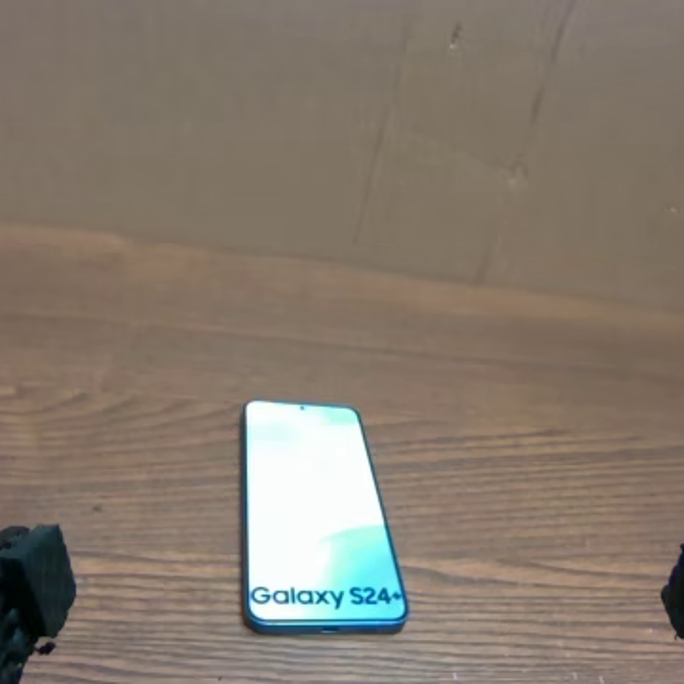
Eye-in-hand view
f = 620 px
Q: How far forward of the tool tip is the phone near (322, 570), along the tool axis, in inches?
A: 5.6 inches forward.
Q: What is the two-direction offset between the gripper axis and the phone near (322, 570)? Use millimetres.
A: It's 12 millimetres left and 150 millimetres down.
